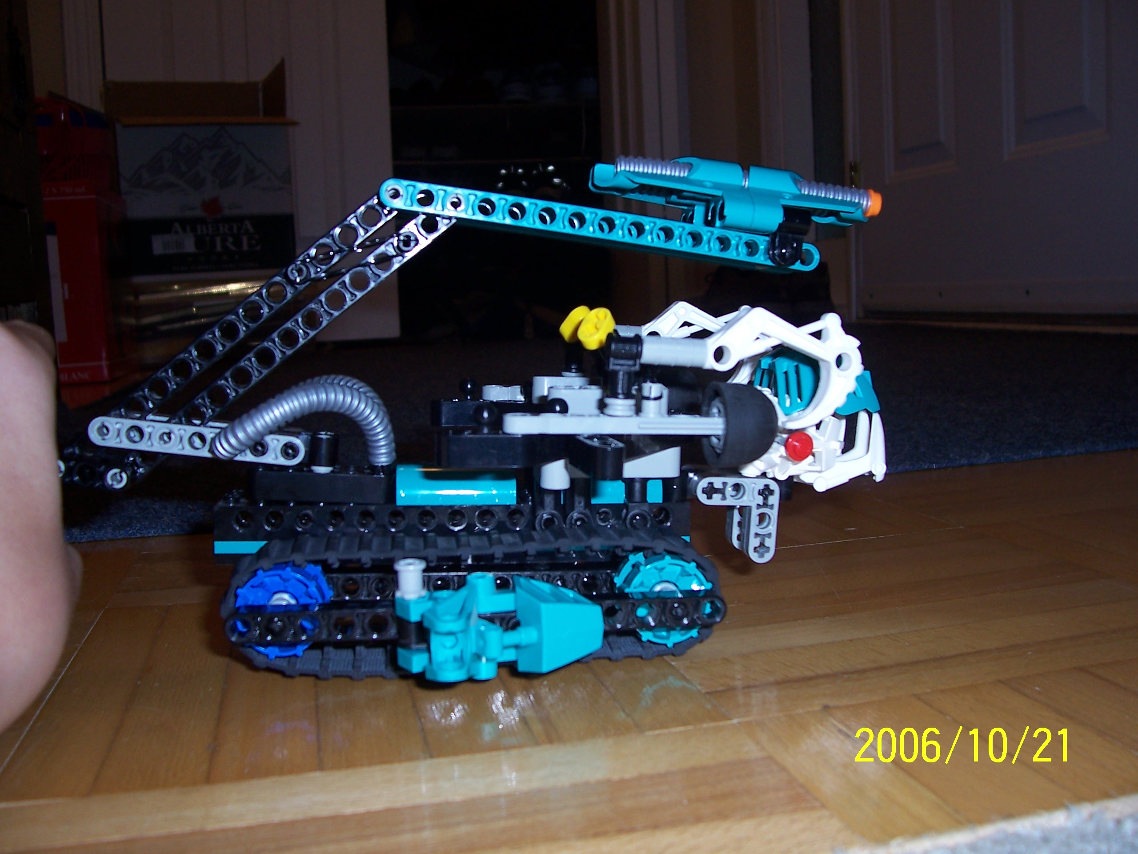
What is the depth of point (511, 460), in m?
0.247
